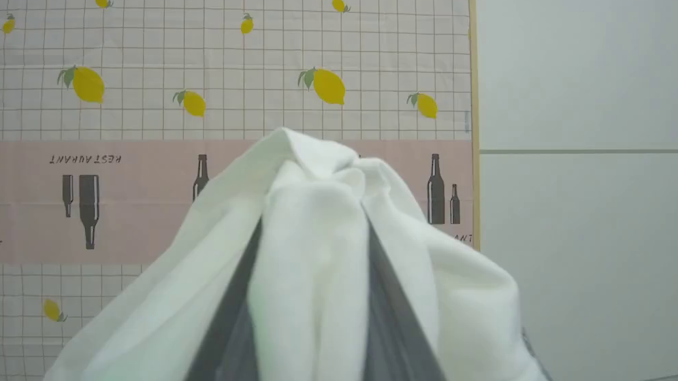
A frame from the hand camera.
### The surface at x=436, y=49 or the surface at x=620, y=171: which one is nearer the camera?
the surface at x=436, y=49

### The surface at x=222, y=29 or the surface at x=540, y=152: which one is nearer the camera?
the surface at x=222, y=29

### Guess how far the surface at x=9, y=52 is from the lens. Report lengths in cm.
69.3cm

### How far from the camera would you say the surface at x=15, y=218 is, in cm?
72.6cm

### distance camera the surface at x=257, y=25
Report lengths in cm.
80.6cm

